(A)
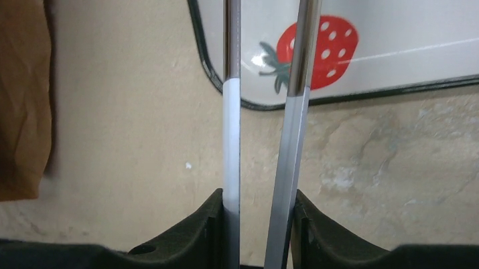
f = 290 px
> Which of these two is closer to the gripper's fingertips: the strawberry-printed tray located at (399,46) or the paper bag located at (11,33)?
The strawberry-printed tray
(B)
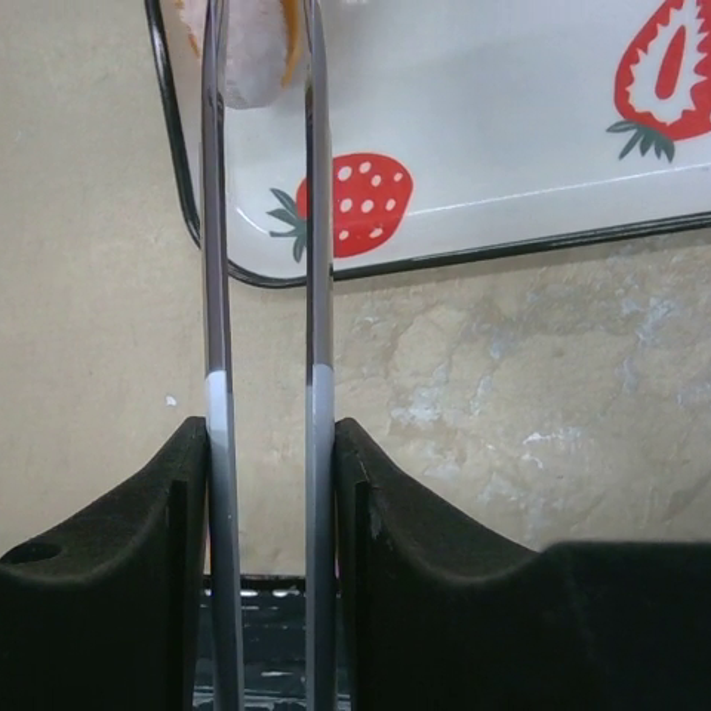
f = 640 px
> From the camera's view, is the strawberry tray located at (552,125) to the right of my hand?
Yep
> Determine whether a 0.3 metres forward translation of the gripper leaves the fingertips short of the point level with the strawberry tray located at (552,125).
Nope
